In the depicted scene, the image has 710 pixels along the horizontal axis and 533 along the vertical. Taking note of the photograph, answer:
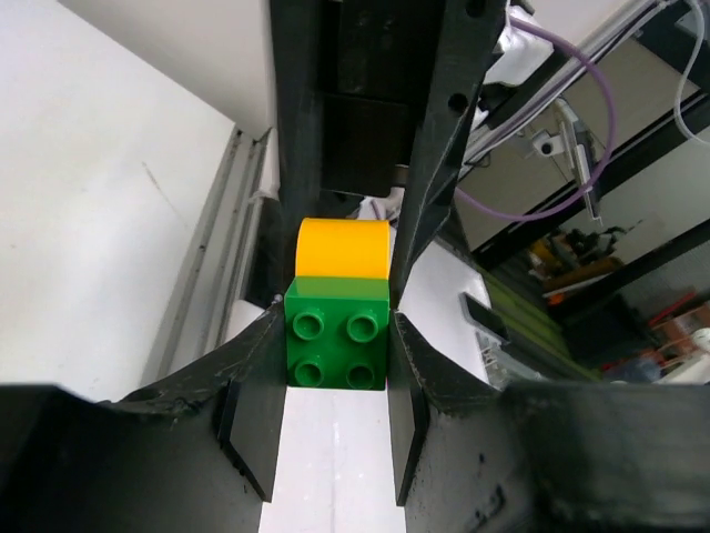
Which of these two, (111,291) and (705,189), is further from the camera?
(705,189)

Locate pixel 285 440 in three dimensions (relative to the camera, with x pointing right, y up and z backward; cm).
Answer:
(-7.0, -17.0, -43.7)

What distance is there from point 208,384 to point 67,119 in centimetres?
53.4

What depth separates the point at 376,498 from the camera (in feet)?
1.569

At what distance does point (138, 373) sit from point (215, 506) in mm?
351

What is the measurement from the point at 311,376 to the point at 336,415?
394mm

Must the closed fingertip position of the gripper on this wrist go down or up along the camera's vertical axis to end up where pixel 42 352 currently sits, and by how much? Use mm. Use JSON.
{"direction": "down", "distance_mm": 47}

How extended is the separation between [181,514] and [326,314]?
0.075 metres

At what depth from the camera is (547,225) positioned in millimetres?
3606

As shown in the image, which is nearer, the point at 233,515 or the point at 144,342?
the point at 233,515

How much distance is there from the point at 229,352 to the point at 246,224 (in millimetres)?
521

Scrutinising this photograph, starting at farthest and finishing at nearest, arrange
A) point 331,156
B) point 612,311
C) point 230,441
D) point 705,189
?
point 612,311, point 705,189, point 331,156, point 230,441

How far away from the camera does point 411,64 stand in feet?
0.579

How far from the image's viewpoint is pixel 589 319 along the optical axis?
13.348ft

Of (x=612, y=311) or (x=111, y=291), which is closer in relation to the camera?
(x=111, y=291)

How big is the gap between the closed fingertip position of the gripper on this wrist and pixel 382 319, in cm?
2.3

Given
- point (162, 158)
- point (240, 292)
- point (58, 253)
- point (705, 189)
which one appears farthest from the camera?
point (705, 189)

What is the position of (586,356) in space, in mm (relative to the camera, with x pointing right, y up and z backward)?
(2156, -805, -4034)

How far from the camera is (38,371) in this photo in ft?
1.075

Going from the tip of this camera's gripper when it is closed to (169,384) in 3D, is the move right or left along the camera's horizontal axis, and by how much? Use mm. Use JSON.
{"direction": "left", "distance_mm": 29}

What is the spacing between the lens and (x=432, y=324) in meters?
0.778

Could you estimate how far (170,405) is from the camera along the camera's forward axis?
0.066 meters

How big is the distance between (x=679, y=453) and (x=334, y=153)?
0.191 meters

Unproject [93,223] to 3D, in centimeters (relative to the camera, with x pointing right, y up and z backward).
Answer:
(-26.1, 4.7, -43.2)

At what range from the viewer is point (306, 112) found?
6.56 inches

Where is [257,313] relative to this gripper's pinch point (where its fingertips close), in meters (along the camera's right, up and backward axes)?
(-0.106, -0.033, -0.353)

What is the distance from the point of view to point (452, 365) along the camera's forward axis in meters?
0.094
